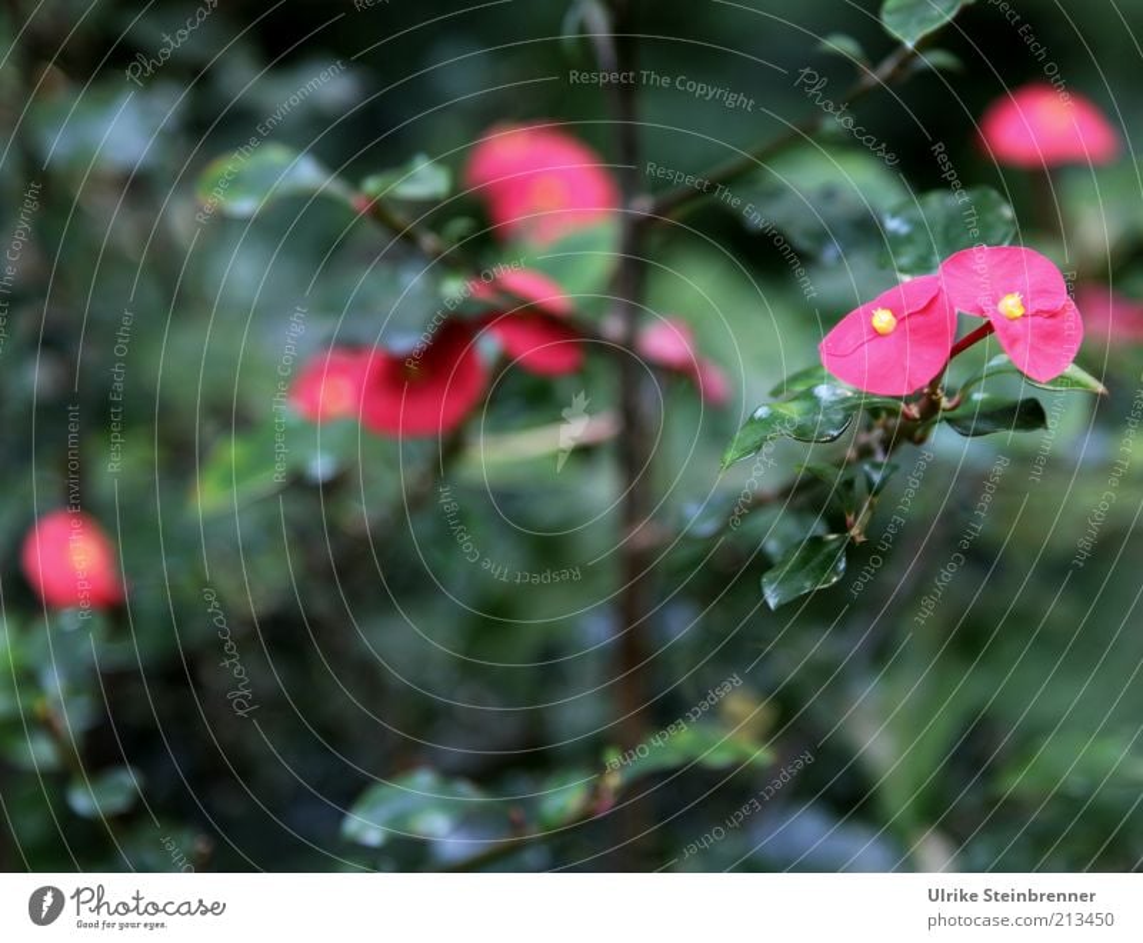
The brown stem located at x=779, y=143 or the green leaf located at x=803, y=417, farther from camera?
The more distant is the brown stem.
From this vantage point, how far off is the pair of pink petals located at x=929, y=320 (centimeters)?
Roughly 21.8 cm.
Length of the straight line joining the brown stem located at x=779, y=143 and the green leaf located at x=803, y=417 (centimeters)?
Roughly 5.5 cm in a straight line.
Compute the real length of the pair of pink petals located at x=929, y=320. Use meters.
0.028 m or so.
